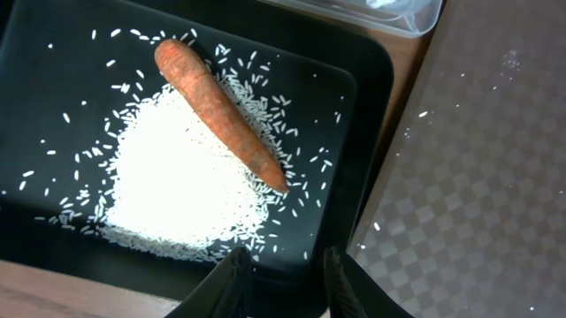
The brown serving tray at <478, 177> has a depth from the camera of 22.6 centimetres.
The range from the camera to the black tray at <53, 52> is 19.7 centimetres.
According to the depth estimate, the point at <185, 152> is 20.4 centimetres from the camera.
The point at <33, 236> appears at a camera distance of 19.0 centimetres.
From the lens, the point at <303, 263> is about 21.2 centimetres away.
